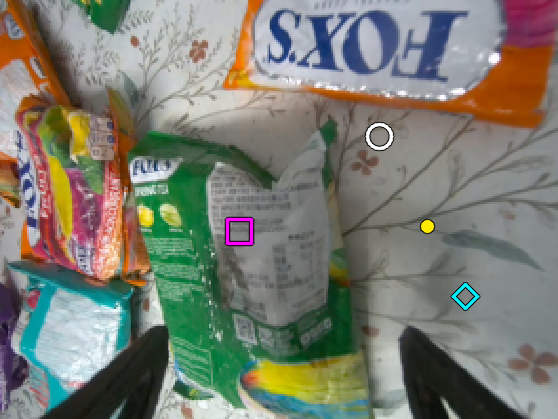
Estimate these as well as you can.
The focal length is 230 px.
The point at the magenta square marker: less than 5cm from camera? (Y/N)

N

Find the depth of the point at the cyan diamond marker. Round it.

10cm

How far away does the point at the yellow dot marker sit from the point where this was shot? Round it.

11cm

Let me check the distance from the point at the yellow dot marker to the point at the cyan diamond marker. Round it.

3cm

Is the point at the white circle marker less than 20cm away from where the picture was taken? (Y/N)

Y

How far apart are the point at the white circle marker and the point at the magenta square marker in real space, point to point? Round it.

8cm

